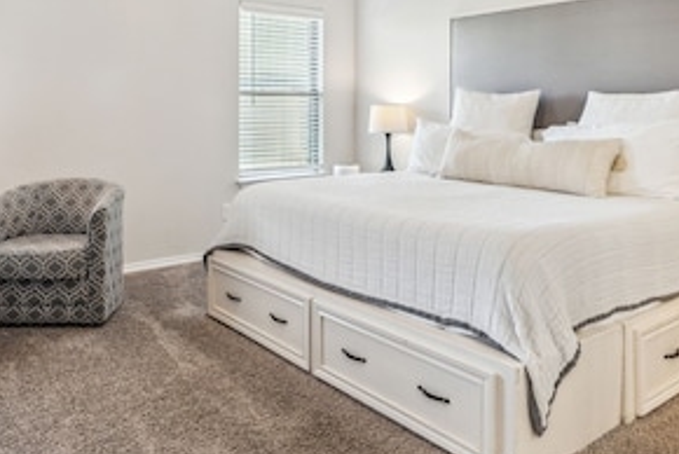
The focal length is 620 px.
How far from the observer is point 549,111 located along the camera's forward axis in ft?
14.3

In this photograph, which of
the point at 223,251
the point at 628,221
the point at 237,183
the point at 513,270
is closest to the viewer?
the point at 513,270

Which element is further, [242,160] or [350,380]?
[242,160]

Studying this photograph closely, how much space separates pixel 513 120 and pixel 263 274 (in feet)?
6.94

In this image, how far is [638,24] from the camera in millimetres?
3871

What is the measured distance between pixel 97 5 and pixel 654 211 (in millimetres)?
3705

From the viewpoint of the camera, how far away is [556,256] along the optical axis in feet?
7.88

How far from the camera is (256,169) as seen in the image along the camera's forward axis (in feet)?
17.7

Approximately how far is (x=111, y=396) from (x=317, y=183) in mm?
1553

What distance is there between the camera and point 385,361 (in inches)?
105

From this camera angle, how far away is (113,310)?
3.71 m

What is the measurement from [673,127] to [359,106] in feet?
9.65

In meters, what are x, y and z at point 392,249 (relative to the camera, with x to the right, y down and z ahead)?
(0.20, 0.07, 2.68)

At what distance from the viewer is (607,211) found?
291 cm

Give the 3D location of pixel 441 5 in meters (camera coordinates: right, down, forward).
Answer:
(0.82, -1.82, 4.96)

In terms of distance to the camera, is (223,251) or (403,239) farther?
(223,251)

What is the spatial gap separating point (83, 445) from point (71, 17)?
3.00 metres

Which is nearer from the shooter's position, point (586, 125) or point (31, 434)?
point (31, 434)

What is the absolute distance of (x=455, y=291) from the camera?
8.02 feet

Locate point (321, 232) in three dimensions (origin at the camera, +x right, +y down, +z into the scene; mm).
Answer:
(-97, 7, 3001)

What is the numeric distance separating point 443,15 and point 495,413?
3.56 meters

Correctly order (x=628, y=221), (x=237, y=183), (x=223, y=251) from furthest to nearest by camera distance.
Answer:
(x=237, y=183)
(x=223, y=251)
(x=628, y=221)

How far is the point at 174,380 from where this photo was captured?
9.66ft
